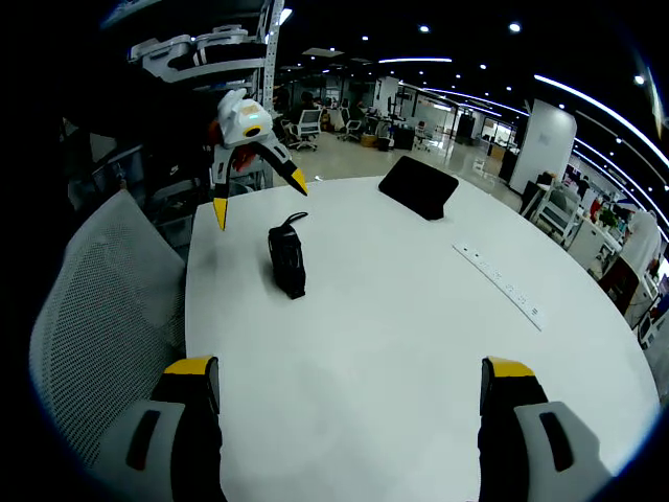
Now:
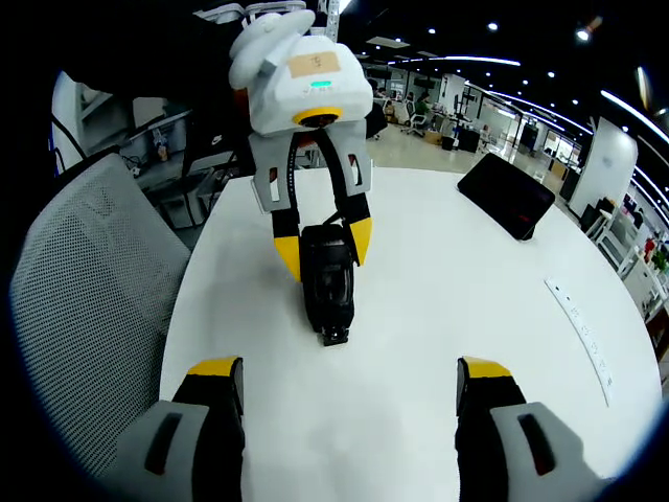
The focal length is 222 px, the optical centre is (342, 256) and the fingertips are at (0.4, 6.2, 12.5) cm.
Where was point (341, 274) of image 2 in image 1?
[294, 250]
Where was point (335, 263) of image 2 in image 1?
[290, 244]
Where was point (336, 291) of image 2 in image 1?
[292, 259]
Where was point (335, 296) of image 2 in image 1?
[292, 263]
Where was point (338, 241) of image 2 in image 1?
[290, 232]
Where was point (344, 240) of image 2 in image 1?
[294, 232]
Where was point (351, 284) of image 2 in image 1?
[300, 256]
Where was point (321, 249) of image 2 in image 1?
[282, 238]
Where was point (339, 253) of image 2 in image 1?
[291, 239]
